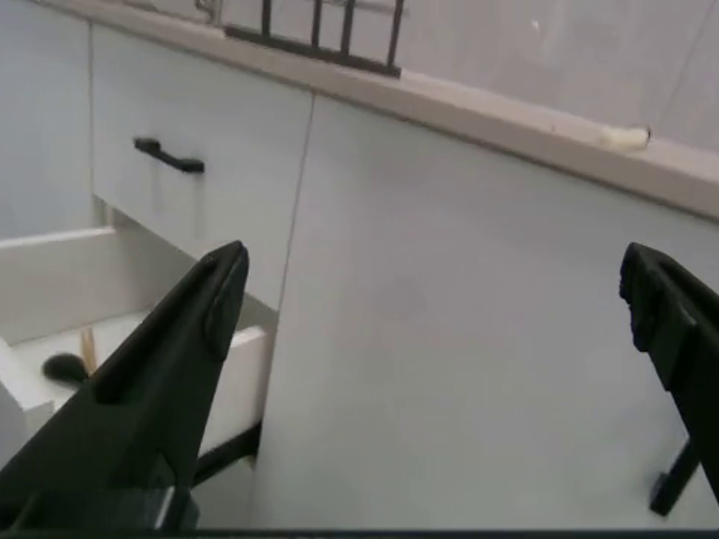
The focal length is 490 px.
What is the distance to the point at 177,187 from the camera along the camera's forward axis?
21.98 inches

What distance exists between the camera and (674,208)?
0.862 feet

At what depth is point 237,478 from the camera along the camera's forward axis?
63.5 cm

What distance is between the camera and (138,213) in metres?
0.622

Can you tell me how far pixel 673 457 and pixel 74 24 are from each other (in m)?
0.758

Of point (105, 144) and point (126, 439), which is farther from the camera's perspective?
point (105, 144)

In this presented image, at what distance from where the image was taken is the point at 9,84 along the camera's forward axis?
785 millimetres

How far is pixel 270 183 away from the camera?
46.2 cm

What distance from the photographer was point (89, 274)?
686 millimetres

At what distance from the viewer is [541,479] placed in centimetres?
35.9

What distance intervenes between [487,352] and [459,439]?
0.085 metres

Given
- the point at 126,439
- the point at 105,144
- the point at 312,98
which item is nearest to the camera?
the point at 126,439

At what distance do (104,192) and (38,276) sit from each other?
130 mm

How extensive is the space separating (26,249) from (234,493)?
39.4 cm

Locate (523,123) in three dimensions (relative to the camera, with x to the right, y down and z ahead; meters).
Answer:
(0.104, -0.093, 0.303)

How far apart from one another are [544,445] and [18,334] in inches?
24.96

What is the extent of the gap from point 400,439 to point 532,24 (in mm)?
729

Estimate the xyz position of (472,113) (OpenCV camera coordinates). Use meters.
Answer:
(0.075, -0.104, 0.320)

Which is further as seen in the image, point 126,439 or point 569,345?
point 569,345

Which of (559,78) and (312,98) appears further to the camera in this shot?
(559,78)

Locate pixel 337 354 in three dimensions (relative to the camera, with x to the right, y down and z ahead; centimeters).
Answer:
(-2.0, 7.9, 46.1)

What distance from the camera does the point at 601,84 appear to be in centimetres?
76.2

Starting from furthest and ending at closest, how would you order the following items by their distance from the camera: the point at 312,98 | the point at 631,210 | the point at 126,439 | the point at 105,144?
1. the point at 105,144
2. the point at 312,98
3. the point at 631,210
4. the point at 126,439
